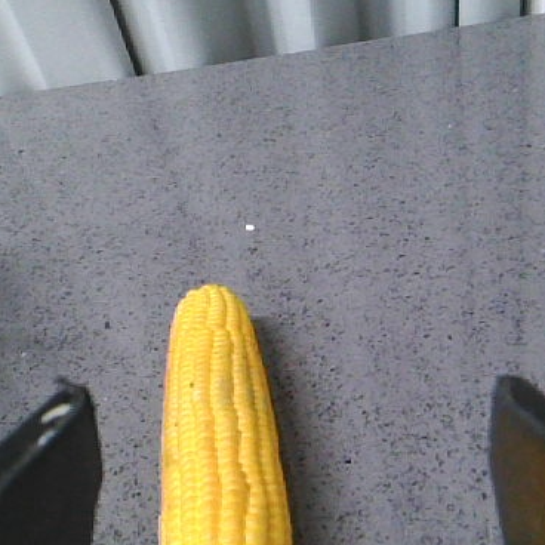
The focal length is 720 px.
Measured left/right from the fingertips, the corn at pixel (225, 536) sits 0.021 m to the left.
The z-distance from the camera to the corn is 0.253 m.
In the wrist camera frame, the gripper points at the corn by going down.
